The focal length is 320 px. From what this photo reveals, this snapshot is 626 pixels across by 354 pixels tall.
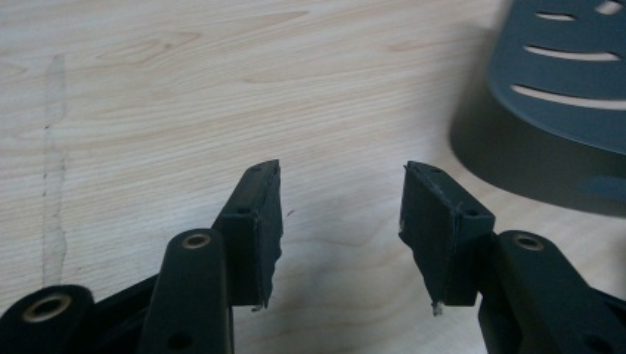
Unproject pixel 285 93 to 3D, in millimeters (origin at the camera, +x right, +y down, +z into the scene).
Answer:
(-15, -46, 177)

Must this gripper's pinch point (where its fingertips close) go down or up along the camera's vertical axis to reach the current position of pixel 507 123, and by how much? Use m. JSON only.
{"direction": "up", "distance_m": 0.029}

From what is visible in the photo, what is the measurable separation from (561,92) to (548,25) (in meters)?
0.063

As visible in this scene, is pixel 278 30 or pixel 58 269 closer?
pixel 58 269

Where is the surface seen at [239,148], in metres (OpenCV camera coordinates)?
(-0.036, -0.014, 0.157)

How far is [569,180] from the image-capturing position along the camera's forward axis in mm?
130

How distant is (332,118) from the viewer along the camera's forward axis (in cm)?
16.8

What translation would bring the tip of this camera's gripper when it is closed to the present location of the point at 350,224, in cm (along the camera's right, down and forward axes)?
(0.6, 1.3, 2.4)

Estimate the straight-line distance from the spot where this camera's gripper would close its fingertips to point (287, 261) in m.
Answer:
0.037

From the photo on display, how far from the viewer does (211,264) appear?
0.064 metres

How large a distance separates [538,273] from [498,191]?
9.7cm

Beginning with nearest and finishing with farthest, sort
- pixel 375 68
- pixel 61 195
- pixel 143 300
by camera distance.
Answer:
pixel 143 300 → pixel 61 195 → pixel 375 68

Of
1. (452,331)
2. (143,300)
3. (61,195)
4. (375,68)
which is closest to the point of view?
(143,300)

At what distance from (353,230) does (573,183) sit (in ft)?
0.301

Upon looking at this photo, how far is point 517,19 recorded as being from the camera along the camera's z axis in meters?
0.213

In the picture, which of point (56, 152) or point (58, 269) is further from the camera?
point (56, 152)

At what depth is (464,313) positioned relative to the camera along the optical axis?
0.392 feet

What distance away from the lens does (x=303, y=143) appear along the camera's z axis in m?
0.159

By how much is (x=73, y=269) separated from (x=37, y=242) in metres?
0.022

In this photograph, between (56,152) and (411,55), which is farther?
(411,55)

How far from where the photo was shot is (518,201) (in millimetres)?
144

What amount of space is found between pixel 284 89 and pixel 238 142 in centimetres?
4.3

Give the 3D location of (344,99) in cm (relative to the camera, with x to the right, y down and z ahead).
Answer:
(1.7, -4.2, 17.5)

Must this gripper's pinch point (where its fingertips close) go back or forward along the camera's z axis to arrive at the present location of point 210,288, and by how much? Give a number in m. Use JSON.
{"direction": "back", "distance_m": 0.055}

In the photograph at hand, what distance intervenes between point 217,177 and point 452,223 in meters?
0.107

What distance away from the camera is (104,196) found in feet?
0.468

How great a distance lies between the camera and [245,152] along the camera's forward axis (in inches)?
6.14
